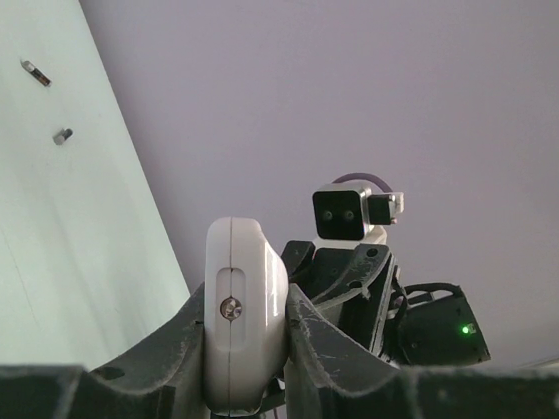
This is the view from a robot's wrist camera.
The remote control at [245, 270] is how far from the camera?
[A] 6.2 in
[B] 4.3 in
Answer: [B] 4.3 in
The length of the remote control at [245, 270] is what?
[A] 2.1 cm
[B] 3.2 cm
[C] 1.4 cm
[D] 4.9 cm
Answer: [D] 4.9 cm
